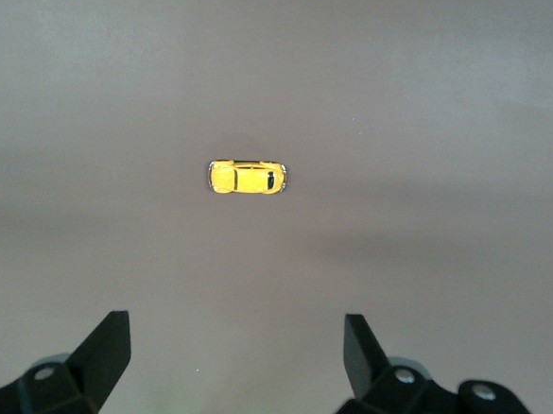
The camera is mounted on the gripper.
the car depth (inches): 20.1
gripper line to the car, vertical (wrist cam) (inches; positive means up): 1.3
